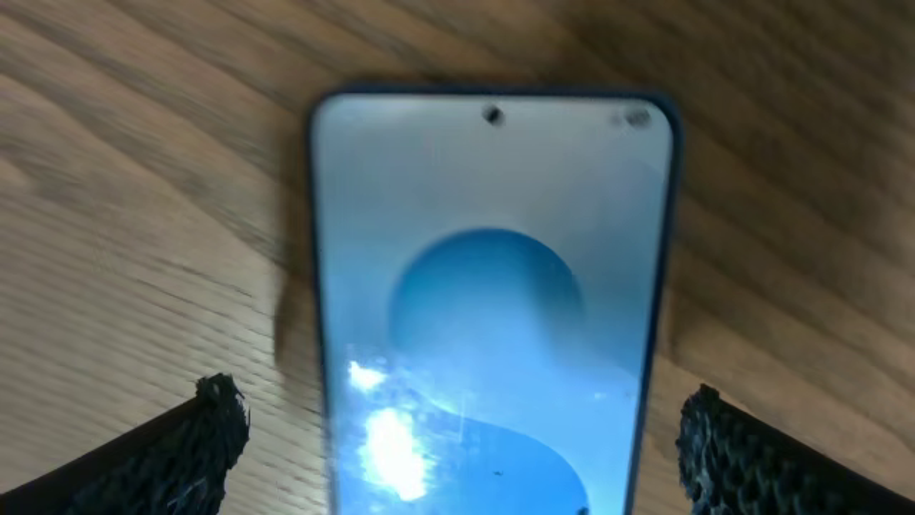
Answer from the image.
measured fingertip distance to the phone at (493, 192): 5 centimeters
